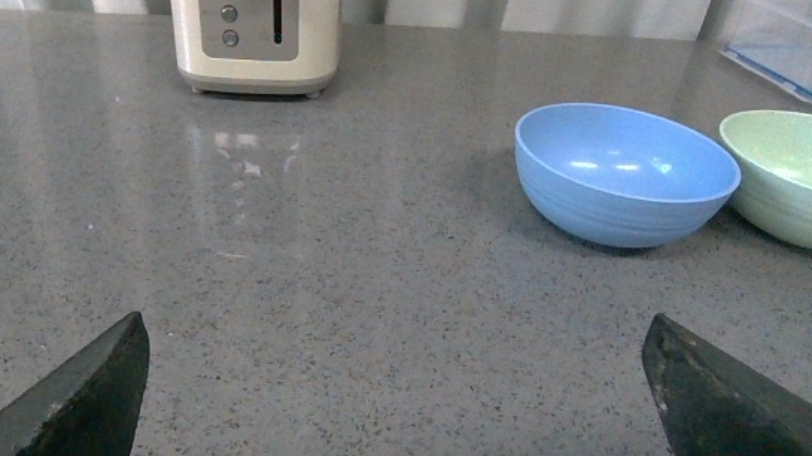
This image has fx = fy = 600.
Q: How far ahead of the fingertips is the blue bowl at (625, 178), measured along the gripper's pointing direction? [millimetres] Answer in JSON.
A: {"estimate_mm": 300}
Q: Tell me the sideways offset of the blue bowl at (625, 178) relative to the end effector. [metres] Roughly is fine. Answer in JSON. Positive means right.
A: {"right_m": 0.20}
